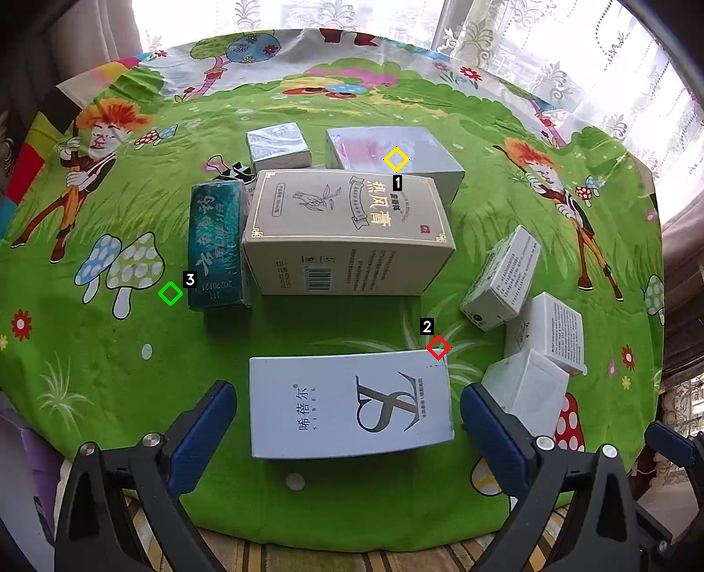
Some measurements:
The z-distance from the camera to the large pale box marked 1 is 16.4cm.
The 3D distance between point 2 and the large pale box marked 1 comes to 12.6cm.
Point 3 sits 14.5cm from the camera.
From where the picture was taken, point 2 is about 15.2cm away.
